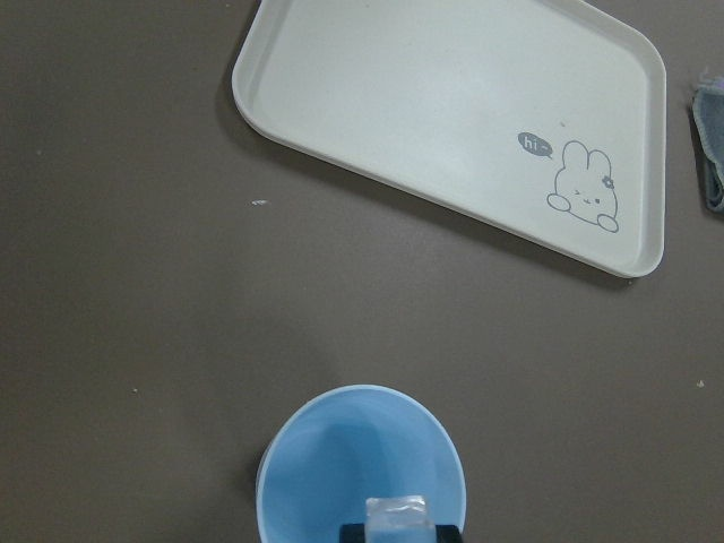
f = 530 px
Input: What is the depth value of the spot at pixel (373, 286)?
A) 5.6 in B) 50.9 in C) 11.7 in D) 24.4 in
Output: C) 11.7 in
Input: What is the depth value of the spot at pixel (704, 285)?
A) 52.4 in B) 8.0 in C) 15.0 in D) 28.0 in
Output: C) 15.0 in
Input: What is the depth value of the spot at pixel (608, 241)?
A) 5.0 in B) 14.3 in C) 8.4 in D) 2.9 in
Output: B) 14.3 in
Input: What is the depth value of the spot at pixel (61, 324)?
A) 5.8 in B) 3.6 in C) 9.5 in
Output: C) 9.5 in
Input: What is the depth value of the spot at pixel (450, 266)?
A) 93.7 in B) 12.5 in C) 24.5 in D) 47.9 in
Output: B) 12.5 in
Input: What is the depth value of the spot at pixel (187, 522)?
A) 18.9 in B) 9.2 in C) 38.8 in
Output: B) 9.2 in
